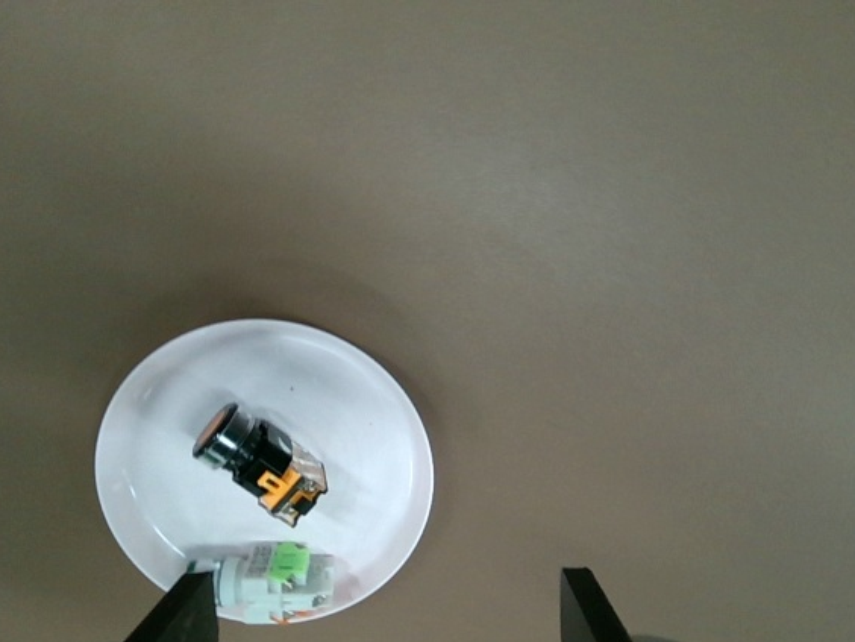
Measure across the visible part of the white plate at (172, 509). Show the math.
Actual size ≈ 18.4 cm
Edge pixels: (98, 432), (431, 491)
Apparent size = √((431 - 98)² + (491 - 432)²) = 338 px
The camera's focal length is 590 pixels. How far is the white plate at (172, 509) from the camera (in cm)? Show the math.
Depth = focal length × actual size / apparent size = 590 × 18.4 / 338 = 32.1 cm
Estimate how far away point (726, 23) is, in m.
0.29
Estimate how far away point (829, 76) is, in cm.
30.2
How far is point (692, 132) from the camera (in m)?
0.30
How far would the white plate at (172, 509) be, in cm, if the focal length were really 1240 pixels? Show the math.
Depth = focal length × actual size / apparent size = 1240 × 18.4 / 338 = 67.5 cm
